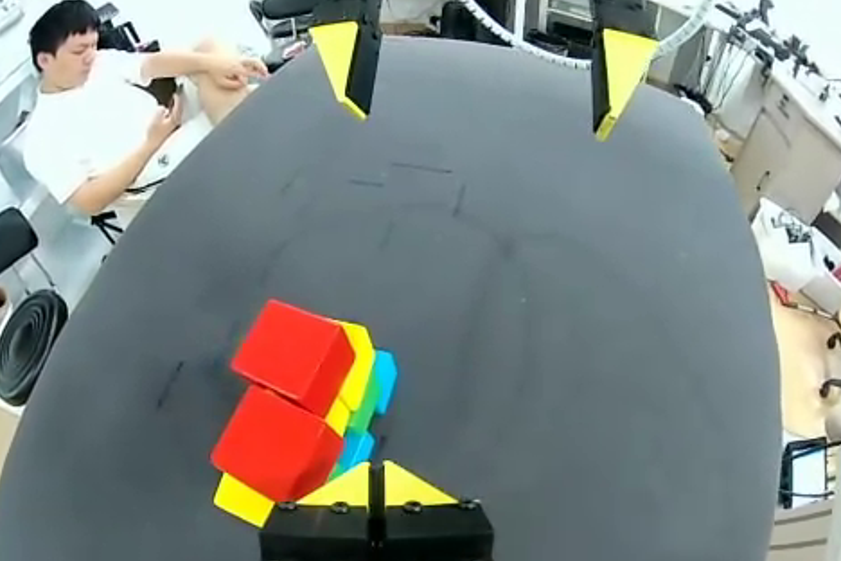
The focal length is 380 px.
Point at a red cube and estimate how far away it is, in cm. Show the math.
Position in the image: (295, 351)
Edges: (277, 393), (318, 314)
Span in the image = √((318 − 277)² + (393 − 314)²) = 89 px
Real span ≈ 3.1 cm
Depth = focal length × real span ÷ span in the image = 380 × 3.1 ÷ 89 = 13.2 cm
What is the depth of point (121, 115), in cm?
82.7
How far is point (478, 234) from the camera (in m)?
0.29
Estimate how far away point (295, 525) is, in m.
0.07
